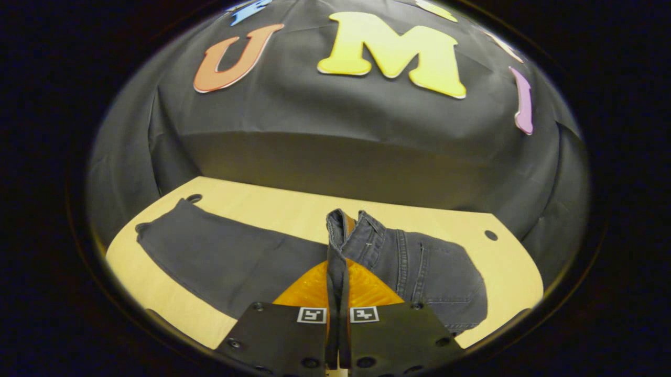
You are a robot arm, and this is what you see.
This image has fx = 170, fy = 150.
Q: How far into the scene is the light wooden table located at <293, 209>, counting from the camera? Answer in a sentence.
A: The camera sees the light wooden table located at <293, 209> at a depth of 40.1 centimeters.
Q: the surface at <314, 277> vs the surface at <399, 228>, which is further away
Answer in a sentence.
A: Between the surface at <314, 277> and the surface at <399, 228>, the one lying at greater depth is the surface at <399, 228>.
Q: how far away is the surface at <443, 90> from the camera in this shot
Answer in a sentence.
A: The surface at <443, 90> appears at a camera distance of 26.6 centimeters.
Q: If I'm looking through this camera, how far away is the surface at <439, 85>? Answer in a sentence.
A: From the lens, the surface at <439, 85> is about 26.1 centimeters away.
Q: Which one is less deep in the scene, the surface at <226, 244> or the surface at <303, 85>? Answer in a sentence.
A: The nearer to the camera, of the surface at <226, 244> and the surface at <303, 85>, is the surface at <226, 244>.
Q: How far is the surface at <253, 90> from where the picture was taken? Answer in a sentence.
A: The z-distance from the camera to the surface at <253, 90> is 30.3 centimeters.
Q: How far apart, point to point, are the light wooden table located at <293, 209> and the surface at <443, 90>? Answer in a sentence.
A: distance from the light wooden table located at <293, 209> to the surface at <443, 90> is roughly 50.3 centimeters
